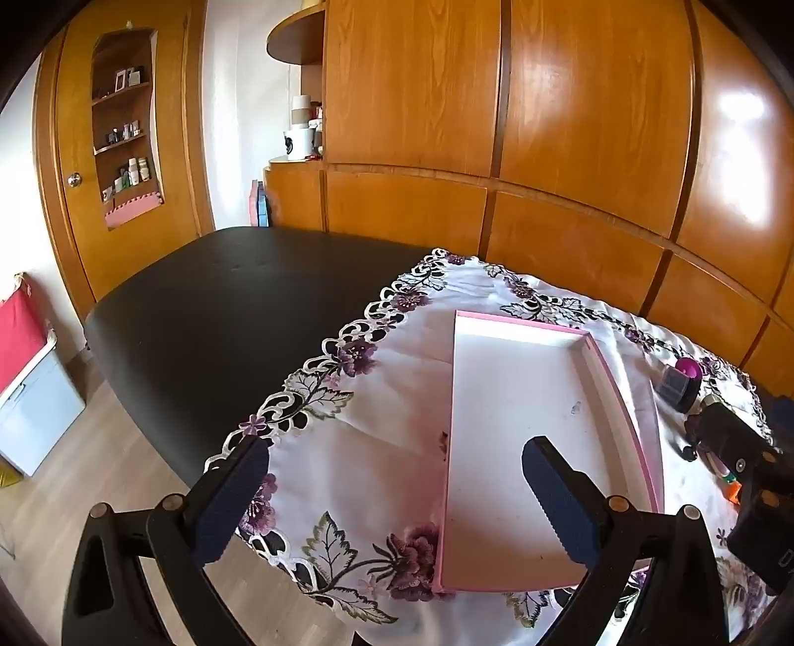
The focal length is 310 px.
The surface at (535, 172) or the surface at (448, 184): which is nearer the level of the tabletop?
The surface at (448, 184).

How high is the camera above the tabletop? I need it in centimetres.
Approximately 23.0 centimetres.

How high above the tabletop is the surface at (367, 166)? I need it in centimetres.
Approximately 15.9 centimetres.

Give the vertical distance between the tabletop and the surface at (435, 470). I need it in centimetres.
Approximately 0.0 centimetres.

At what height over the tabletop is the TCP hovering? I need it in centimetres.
Approximately 12.0 centimetres.

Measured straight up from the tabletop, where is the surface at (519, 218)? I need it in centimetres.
Approximately 9.3 centimetres.

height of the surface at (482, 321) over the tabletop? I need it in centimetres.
Approximately 2.4 centimetres.

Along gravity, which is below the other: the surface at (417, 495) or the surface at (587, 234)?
The surface at (417, 495).

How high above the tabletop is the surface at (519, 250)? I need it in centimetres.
Approximately 2.9 centimetres.

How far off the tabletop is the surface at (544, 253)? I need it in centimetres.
Approximately 3.7 centimetres.

